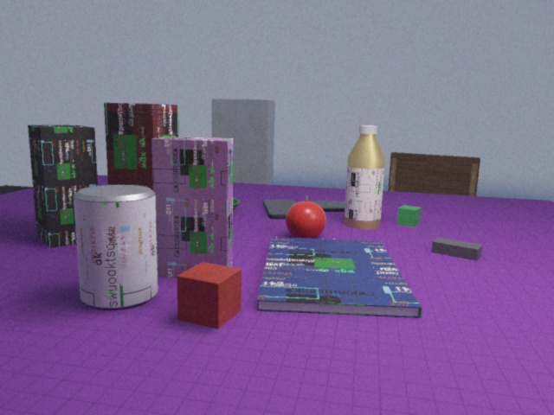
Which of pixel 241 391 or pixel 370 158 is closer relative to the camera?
pixel 241 391

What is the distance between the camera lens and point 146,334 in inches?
15.34

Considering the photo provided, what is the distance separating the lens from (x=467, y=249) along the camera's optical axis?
616 millimetres

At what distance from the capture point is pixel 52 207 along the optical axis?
61.1 cm

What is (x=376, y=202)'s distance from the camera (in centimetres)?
75.9

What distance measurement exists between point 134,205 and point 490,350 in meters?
0.331

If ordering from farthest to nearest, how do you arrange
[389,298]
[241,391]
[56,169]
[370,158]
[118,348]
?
[370,158] → [56,169] → [389,298] → [118,348] → [241,391]

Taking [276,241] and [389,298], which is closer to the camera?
[389,298]

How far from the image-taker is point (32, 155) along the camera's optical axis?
2.126 feet

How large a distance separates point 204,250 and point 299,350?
18.7 cm

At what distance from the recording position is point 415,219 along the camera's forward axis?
79.0 centimetres

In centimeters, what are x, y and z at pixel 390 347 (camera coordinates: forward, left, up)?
(37.9, -9.4, -11.6)

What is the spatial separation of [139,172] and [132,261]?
21.7cm

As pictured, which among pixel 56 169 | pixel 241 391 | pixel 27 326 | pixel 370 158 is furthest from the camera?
pixel 370 158

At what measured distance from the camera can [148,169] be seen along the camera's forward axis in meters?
0.610

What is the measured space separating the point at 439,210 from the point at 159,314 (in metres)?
0.677

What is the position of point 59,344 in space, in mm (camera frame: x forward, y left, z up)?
(369, 175, -111)

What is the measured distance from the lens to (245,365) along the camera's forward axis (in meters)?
0.346

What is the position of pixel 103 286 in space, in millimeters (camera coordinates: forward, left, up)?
(424, 161, -73)

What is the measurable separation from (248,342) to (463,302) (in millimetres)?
238

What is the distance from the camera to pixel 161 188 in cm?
50.1

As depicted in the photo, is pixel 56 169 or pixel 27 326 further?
pixel 56 169

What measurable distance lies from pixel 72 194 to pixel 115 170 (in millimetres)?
67
